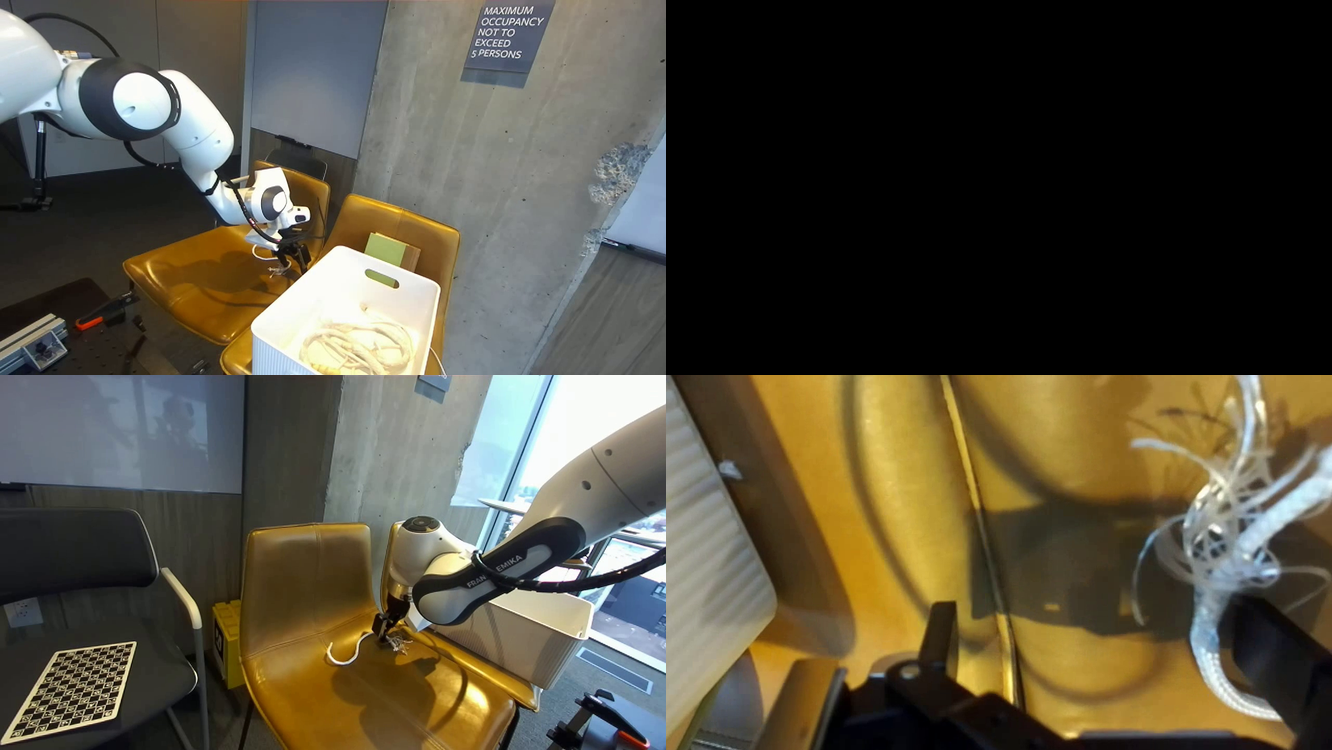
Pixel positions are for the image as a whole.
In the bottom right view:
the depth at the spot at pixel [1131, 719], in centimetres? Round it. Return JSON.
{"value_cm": 19}
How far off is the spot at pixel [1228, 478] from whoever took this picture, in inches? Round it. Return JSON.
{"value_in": 5}
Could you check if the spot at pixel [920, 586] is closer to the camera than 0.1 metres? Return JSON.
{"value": false}
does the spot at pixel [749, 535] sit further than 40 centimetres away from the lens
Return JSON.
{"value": false}
